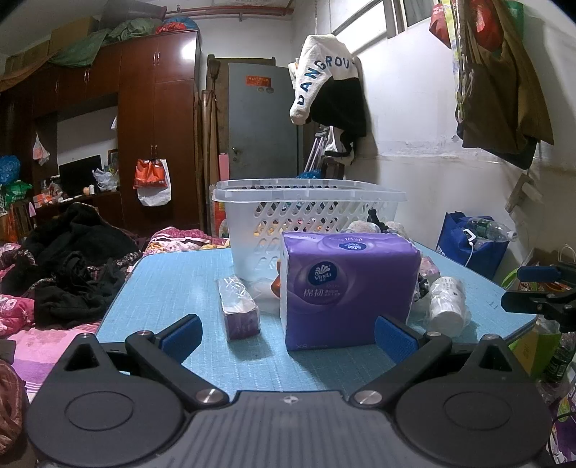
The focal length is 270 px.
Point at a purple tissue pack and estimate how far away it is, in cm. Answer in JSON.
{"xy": [338, 282], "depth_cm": 20.6}
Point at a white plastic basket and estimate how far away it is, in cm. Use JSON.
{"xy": [262, 208], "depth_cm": 32.3}
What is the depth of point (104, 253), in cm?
106.7
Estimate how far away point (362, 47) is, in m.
1.220
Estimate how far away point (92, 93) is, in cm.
169.4
